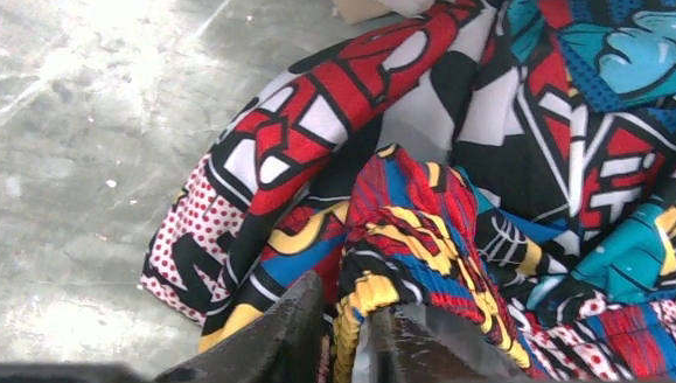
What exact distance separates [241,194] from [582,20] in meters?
0.149

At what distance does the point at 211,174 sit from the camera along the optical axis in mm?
180

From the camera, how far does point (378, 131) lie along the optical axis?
0.606 feet

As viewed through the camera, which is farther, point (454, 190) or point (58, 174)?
point (58, 174)

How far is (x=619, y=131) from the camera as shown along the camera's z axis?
0.664ft

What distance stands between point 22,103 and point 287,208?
0.113 meters

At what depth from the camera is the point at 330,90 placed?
0.571 feet

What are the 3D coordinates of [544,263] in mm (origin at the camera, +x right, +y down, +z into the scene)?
(86, 30, 204)

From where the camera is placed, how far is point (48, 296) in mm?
205

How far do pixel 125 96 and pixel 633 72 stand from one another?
21.0cm

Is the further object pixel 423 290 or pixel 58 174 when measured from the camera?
pixel 58 174

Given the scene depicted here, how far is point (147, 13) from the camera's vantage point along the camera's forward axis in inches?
8.30

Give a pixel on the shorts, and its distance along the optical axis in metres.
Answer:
[572, 176], 0.196 metres

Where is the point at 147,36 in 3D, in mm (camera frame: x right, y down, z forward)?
(-76, -62, 211)

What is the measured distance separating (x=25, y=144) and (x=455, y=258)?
169mm

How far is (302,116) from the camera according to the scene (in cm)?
17.3

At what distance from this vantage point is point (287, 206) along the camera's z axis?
174 mm

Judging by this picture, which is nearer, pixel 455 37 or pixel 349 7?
pixel 455 37
